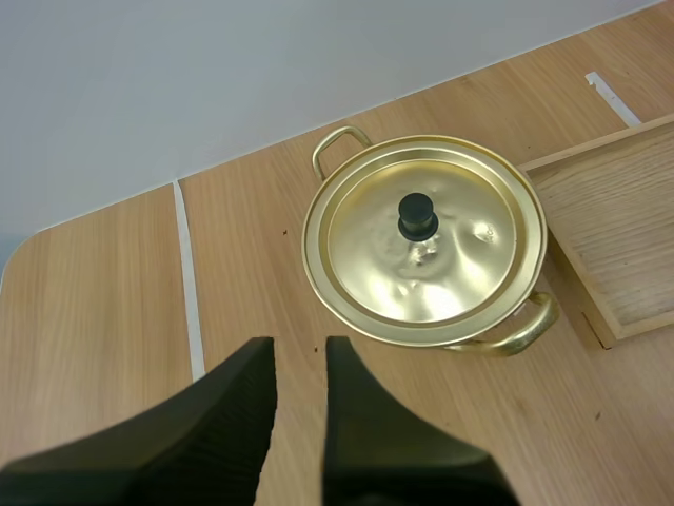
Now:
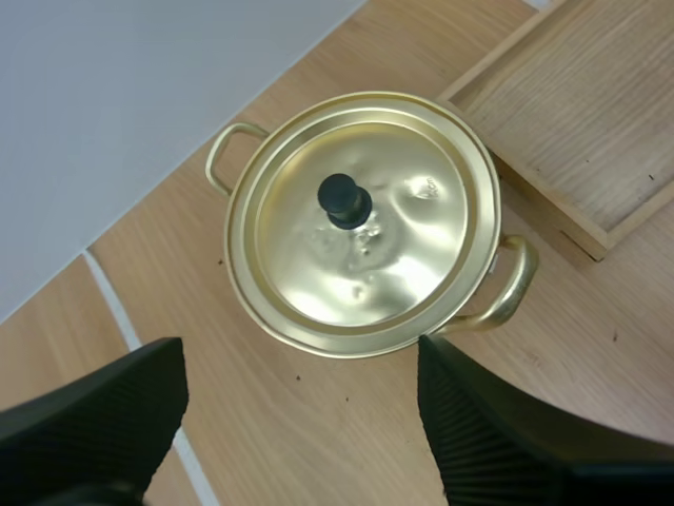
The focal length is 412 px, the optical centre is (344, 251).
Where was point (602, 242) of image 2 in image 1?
[614, 332]
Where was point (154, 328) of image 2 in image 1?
[209, 265]
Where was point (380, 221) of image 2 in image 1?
[439, 244]
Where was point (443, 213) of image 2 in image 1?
[491, 257]
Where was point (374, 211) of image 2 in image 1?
[437, 234]
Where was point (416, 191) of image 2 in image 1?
[477, 231]
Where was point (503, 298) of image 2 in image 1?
[518, 336]
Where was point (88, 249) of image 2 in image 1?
[179, 181]
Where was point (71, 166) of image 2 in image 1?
[200, 110]
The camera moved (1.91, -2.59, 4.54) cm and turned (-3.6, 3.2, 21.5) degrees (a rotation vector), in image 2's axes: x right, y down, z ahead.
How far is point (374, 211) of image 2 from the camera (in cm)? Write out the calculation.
Same point in image 1: (437, 234)
Lens distortion: small
With the camera's turn undone = (437, 234) rotated by (3.6, -3.2, -21.5) degrees = (397, 180)
Disparity in y = 180 - 211 = -31 px
Pixels from centre = 180 - 251 = -71 px
Depth = (focal length · move down - pixels from centre · move ahead) / disparity = (412 · (-2.59) - (-71) · 4.54) / (-31) = (-1067.08 - (-322.34)) / (-31) = -744.74 / (-31) = 24.0 cm
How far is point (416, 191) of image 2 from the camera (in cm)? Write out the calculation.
Same point in image 1: (477, 231)
Lens distortion: small
With the camera's turn undone = (477, 231) rotated by (3.6, -3.2, -21.5) degrees = (432, 163)
Disparity in y = 163 - 191 = -28 px
Pixels from centre = 163 - 251 = -88 px
Depth = (focal length · move down - pixels from centre · move ahead) / disparity = (412 · (-2.59) - (-88) · 4.54) / (-28) = (-1067.08 - (-399.52)) / (-28) = -667.56 / (-28) = 23.8 cm
